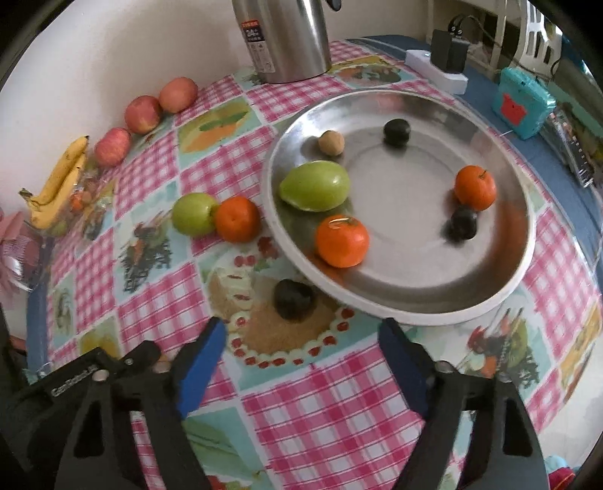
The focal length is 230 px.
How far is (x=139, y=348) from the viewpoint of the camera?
136 mm

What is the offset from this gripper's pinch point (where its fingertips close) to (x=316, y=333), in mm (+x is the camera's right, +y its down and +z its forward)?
(10, 15, 26)

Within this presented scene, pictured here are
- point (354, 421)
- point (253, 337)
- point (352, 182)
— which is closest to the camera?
point (354, 421)

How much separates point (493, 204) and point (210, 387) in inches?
11.46

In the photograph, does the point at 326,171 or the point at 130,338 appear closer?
the point at 326,171

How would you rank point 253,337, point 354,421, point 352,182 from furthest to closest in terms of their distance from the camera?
point 352,182 > point 253,337 > point 354,421

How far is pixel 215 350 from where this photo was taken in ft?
0.297

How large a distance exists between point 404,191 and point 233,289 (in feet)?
0.544

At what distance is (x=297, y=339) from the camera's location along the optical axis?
156 mm

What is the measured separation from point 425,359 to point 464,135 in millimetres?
230

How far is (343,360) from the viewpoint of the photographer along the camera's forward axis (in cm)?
14.5

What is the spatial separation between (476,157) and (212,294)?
11.23 inches

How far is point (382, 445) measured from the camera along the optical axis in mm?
113

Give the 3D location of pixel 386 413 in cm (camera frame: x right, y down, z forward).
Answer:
(5.8, 10.4, 12.3)

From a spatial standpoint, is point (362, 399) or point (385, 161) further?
point (385, 161)

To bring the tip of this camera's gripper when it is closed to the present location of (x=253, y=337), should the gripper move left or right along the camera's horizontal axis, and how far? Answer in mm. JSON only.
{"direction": "left", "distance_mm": 36}

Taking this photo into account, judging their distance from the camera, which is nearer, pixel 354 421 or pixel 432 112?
pixel 354 421

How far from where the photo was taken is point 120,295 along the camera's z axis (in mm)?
202

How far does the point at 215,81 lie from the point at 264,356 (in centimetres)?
48.4

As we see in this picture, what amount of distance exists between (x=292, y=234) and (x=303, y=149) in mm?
97

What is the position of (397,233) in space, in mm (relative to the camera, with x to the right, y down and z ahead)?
(75, -21, 168)

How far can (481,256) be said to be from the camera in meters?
0.145

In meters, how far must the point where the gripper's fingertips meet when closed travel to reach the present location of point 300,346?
0.034

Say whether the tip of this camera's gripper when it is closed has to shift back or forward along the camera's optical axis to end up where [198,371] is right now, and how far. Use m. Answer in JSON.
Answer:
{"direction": "back", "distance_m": 0.055}

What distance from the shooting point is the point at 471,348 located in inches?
4.88

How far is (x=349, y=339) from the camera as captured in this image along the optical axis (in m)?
0.149

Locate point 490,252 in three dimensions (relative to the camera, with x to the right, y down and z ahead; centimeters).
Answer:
(15.5, -0.6, 14.2)
